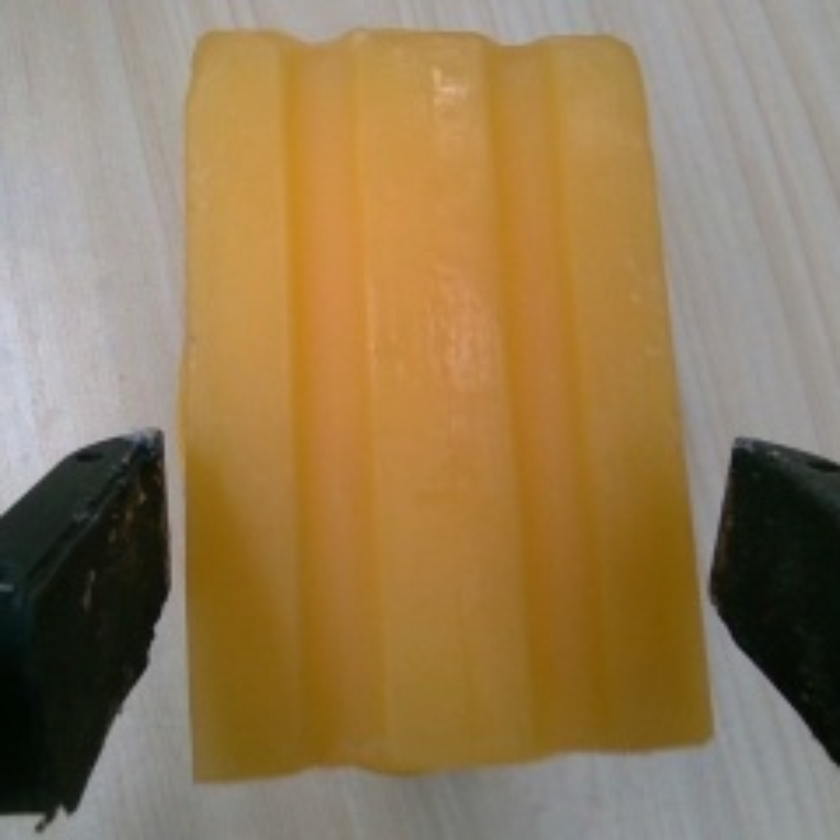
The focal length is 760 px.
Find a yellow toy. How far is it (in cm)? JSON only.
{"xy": [439, 404], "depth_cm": 10.7}
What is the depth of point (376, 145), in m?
0.111
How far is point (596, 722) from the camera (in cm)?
10.4
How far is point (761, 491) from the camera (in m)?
0.087
